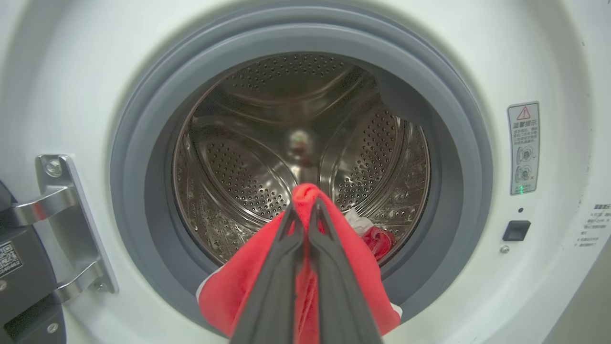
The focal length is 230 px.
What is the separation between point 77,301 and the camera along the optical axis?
221mm

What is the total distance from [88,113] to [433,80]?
9.68 inches

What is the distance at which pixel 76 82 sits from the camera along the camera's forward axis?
5.96 inches

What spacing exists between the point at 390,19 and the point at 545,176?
18.5cm

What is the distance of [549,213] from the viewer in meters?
0.200

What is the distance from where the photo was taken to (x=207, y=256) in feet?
0.960

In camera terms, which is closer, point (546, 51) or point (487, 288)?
point (546, 51)

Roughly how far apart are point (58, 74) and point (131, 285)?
0.639 ft

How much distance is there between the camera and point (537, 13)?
134mm

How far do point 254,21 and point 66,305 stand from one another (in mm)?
314

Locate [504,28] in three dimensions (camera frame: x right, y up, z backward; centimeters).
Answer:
(12.7, 10.1, -14.1)

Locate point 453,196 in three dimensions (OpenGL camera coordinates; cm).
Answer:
(13.4, -1.1, -20.9)

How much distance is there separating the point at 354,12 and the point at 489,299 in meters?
0.300

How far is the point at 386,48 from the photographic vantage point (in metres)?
0.146

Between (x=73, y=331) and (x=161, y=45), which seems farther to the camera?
(x=73, y=331)

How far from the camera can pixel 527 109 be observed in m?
0.167

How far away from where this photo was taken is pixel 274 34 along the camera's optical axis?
5.64 inches

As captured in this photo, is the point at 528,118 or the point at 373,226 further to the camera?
the point at 373,226

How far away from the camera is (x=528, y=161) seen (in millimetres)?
183

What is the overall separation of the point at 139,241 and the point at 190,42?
0.174 m

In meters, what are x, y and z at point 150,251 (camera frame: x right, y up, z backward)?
(-0.147, -0.063, -0.213)
